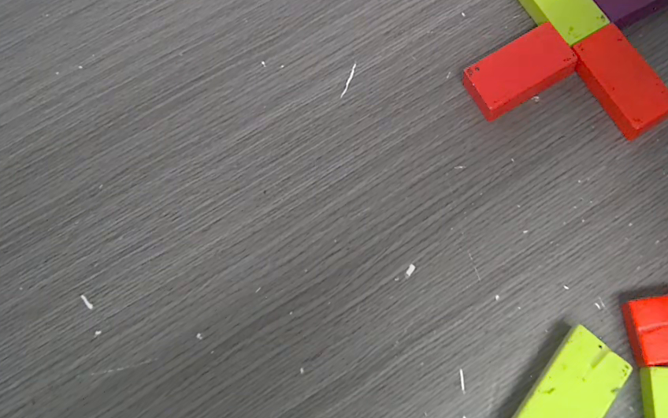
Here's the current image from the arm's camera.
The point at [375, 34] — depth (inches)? 12.9 in
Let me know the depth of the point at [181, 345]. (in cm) 29.1 cm
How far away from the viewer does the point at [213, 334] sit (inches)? 11.4 in
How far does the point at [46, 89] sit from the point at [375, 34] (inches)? 8.5 in
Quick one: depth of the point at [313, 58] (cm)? 33.1 cm
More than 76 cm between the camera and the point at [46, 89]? No
